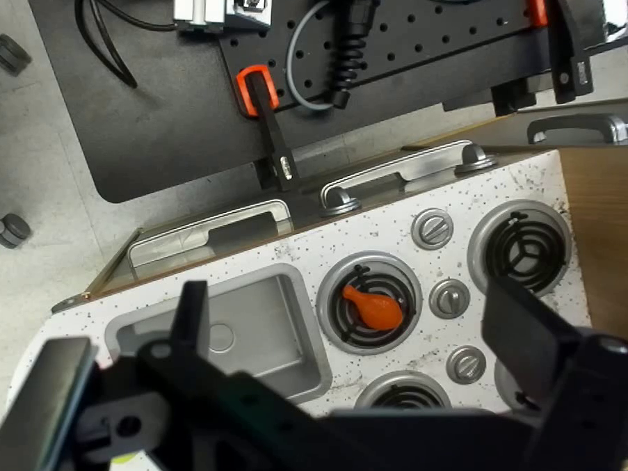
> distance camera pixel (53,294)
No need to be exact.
From the lens, pixel (53,294) is about 110 cm away.
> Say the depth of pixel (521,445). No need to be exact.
Pixel (521,445) sits 9 cm from the camera.
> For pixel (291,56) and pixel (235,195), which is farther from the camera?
When pixel (291,56) and pixel (235,195) are compared by camera distance, the farther is pixel (235,195).
